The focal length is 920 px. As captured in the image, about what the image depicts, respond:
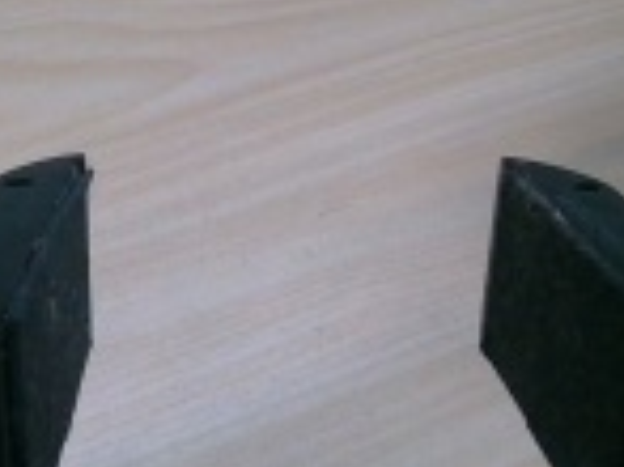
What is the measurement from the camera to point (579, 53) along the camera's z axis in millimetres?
297

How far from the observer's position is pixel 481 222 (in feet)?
0.77

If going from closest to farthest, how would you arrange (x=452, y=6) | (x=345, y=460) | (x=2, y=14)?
(x=345, y=460) < (x=2, y=14) < (x=452, y=6)

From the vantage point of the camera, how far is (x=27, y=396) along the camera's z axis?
80 mm

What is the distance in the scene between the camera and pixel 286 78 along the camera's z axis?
0.26 metres

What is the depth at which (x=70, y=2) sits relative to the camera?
0.839 feet

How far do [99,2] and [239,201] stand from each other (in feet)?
0.27

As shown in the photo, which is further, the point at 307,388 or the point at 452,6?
the point at 452,6

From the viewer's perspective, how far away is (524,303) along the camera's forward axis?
111 mm

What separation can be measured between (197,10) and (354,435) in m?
0.14

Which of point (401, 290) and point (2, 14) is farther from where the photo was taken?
point (2, 14)

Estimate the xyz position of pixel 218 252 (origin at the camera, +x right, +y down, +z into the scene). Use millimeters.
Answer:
(-22, 4, 209)

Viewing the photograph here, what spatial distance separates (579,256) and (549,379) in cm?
1.6

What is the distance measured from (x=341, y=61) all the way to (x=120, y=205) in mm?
87

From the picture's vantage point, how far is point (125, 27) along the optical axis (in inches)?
10.03

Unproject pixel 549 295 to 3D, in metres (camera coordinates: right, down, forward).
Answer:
(0.025, 0.007, 0.102)

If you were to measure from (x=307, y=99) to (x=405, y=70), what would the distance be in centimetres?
3.5

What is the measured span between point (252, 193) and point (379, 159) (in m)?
0.04

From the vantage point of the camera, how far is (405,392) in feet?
0.65

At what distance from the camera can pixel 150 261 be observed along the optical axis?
203mm

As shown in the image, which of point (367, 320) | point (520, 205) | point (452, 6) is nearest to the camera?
point (520, 205)

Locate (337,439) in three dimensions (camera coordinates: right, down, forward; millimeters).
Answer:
(5, 41, 185)

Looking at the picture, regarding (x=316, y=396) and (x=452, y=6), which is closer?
(x=316, y=396)
